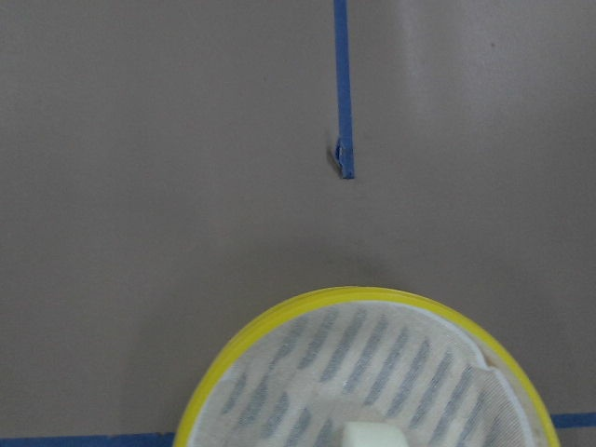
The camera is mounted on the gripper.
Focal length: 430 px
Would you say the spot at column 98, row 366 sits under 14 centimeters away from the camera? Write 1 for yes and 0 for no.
0
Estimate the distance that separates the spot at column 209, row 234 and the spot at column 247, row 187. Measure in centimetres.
4.3 centimeters
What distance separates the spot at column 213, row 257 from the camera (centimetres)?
30.2 centimeters
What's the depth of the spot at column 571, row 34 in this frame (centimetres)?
34.3 centimeters
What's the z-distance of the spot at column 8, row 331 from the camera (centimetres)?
28.8 centimeters
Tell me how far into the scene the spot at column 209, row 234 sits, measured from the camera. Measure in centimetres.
30.4 centimeters
